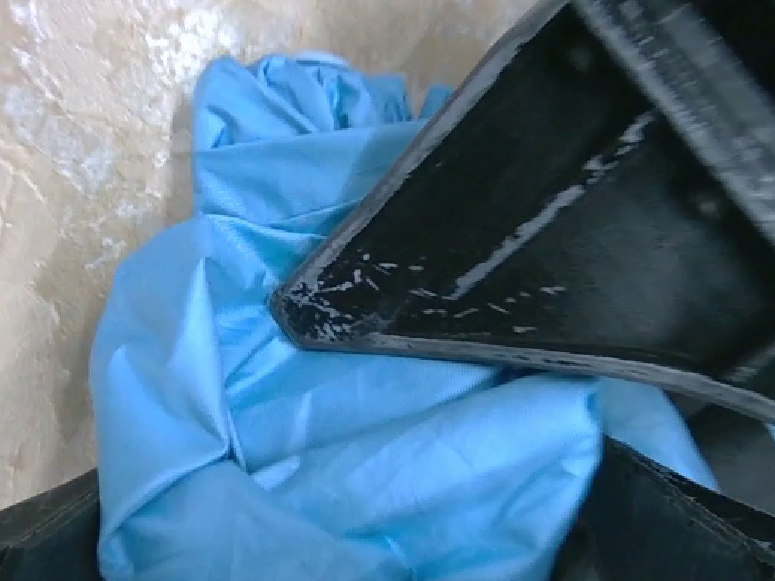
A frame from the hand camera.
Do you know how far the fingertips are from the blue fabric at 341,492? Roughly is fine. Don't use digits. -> Two inches.
